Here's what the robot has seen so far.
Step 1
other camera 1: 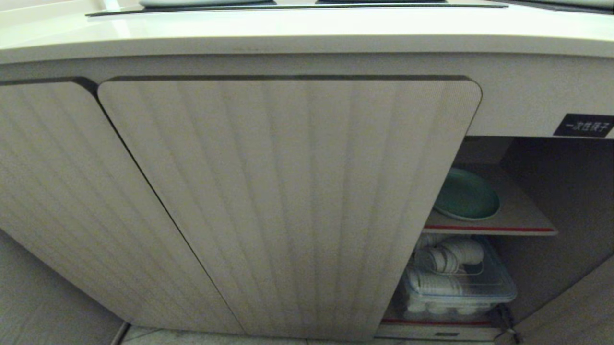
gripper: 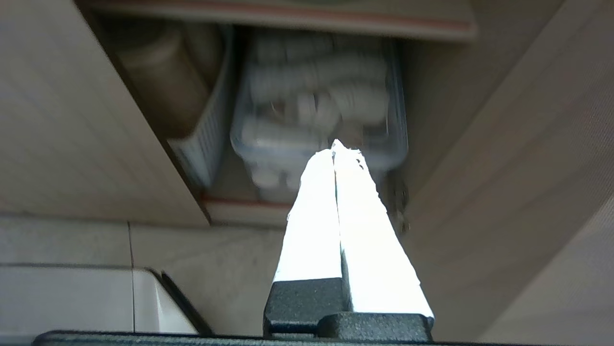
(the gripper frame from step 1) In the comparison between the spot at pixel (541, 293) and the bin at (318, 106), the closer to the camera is the spot at pixel (541, 293).
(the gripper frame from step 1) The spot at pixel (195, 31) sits 58 centimetres from the camera.
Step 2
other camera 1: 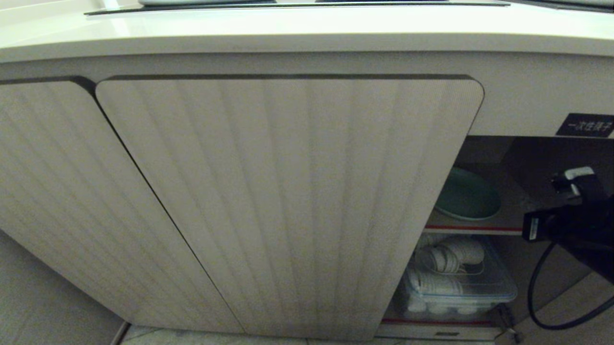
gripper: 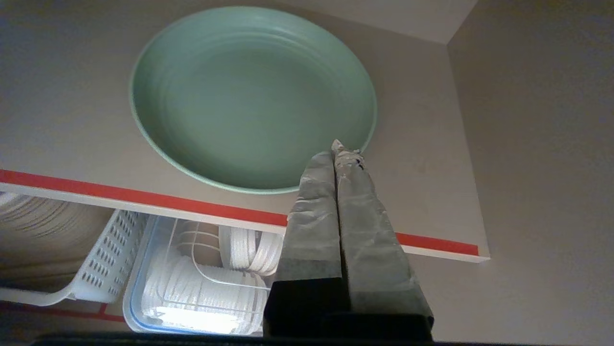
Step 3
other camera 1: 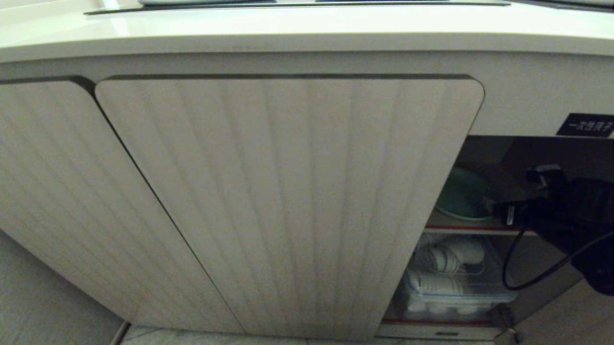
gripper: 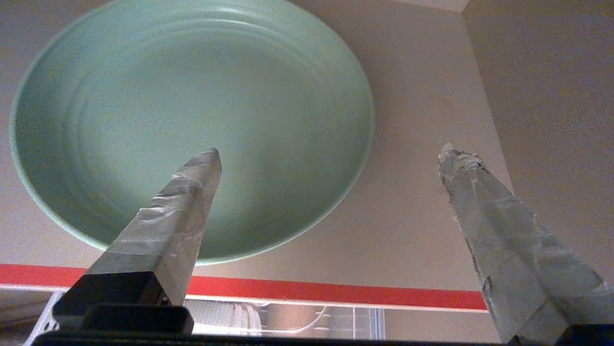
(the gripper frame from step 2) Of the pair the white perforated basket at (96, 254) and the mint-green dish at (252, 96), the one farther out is the white perforated basket.
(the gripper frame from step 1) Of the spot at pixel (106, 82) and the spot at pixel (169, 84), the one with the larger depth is the spot at pixel (169, 84).
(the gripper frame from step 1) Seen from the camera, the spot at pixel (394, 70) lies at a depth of 63 centimetres.
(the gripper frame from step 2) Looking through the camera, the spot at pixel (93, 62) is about 27 centimetres away.
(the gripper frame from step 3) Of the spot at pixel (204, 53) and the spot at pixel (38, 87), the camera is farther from the spot at pixel (204, 53).
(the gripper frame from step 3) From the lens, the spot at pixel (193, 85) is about 22 centimetres away.
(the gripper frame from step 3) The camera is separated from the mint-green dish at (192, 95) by 21 centimetres.
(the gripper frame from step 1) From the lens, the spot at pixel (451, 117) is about 44 centimetres away.
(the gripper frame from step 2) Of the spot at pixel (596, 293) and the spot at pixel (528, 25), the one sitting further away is the spot at pixel (528, 25).
